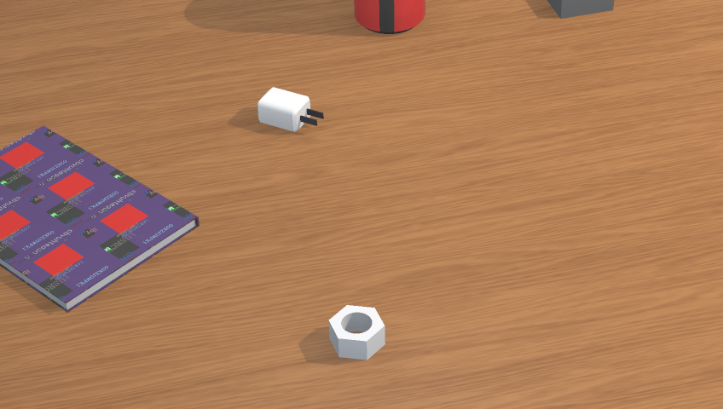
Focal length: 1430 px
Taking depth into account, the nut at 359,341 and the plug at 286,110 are 32 cm apart.
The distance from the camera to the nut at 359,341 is 110 cm.
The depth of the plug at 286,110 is 134 cm.
